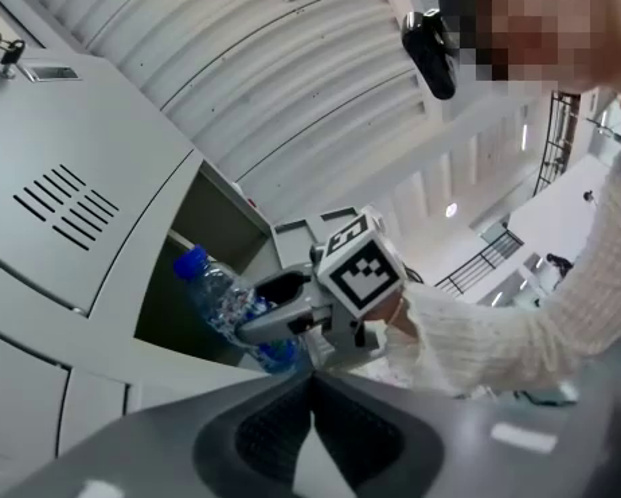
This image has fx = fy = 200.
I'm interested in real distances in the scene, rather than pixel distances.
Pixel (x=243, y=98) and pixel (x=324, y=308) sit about 1511 millimetres from each other.
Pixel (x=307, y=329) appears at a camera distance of 203 millimetres.
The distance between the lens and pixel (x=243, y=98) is 1168 millimetres.
